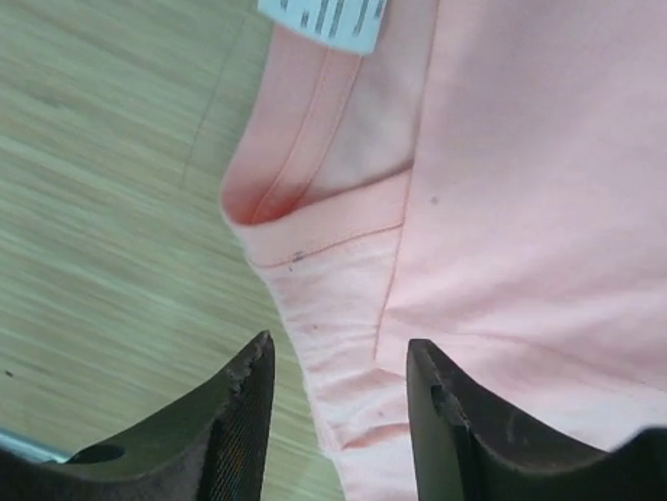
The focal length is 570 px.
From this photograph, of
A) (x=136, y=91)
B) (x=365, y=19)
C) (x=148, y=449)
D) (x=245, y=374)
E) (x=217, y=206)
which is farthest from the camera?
(x=217, y=206)

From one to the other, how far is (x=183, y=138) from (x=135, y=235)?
0.176 feet

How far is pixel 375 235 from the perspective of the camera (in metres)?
0.210

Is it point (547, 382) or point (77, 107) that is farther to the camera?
point (547, 382)

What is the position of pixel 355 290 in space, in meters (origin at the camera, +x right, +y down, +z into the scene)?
(0.009, 0.016, 0.228)

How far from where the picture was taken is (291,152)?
19.7 centimetres

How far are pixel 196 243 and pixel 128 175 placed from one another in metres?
0.036

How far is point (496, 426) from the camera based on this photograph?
0.084 metres

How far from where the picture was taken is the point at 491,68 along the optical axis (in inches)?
6.54

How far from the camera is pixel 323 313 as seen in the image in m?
0.239

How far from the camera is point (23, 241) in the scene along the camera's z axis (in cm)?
25.1

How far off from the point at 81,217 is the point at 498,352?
0.590 feet

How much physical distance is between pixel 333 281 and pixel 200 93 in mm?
86

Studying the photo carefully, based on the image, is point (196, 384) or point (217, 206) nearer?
point (217, 206)

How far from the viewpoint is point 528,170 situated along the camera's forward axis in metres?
0.183

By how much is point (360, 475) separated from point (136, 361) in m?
0.133

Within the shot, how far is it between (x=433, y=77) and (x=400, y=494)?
23.2cm

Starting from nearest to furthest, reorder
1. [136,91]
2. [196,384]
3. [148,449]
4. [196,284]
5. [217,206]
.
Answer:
[148,449], [136,91], [217,206], [196,284], [196,384]

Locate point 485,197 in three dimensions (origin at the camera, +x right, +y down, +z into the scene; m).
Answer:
(0.052, -0.018, 0.192)

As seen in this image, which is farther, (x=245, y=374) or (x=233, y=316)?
(x=233, y=316)

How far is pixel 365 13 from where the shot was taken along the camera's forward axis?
0.517ft

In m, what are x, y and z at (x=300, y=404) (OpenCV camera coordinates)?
(-0.016, 0.077, 0.280)

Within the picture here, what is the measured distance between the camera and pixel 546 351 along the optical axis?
0.742 feet
